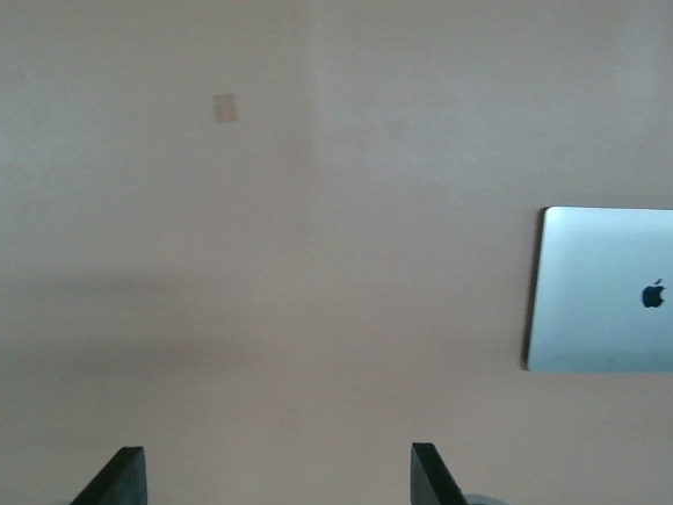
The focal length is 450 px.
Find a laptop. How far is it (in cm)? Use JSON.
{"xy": [605, 307], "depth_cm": 56.7}
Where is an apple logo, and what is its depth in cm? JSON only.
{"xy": [651, 293], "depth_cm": 56.8}
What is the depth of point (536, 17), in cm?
50.5
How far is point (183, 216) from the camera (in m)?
0.52
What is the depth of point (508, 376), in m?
0.58
